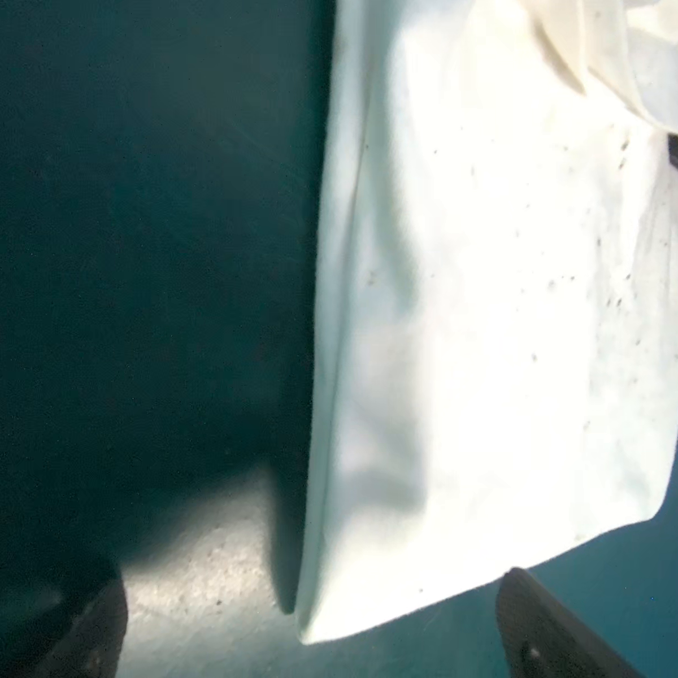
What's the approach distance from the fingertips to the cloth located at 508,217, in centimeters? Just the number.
7.5
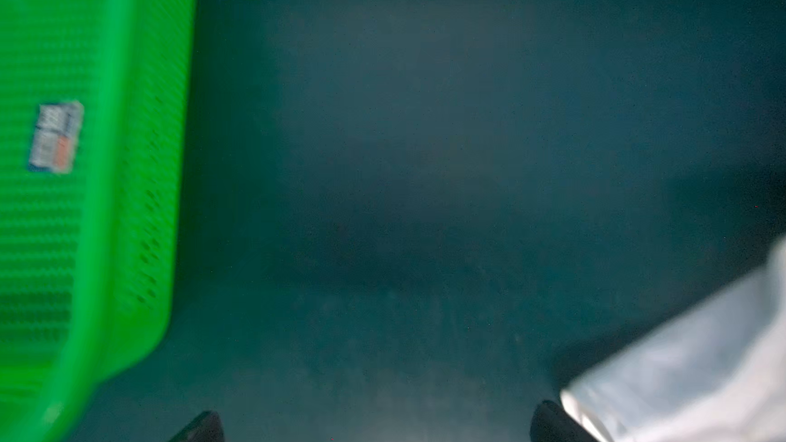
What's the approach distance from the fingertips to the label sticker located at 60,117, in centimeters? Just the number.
19.0
